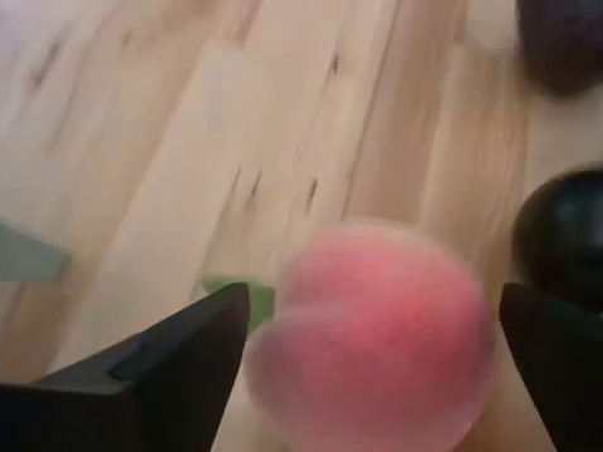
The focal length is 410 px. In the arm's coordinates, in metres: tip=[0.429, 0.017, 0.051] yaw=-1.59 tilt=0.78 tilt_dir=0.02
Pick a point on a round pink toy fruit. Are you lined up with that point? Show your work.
Round pink toy fruit: at (373, 333)
Going straight down, the gripper lands at: (383, 301)
Gap right in the picture ~ -0.003 m
Gap up in the picture ~ -0.010 m
Picture right, in the arm's axes = (cos(yaw), sin(yaw)) = (cos(-1.59), sin(-1.59)) = (-0.019, -1.000)
Picture up, in the arm's axes = (-sin(yaw), cos(yaw)) = (1.000, -0.019)
Move = gap right * picture right + gap up * picture up = -0.003 * (-0.019, -1.000) + (-0.010) * (1.000, -0.019) = (-0.010, 0.003) m
New position = tip + move = (0.429, 0.017) + (-0.010, 0.003) = (0.419, 0.020) m
Distance to move = sqrt((-0.010)**2 + 0.003**2) = 0.010 m
Lined up (within 0.02 m)? 0.010 < 0.02, so yes
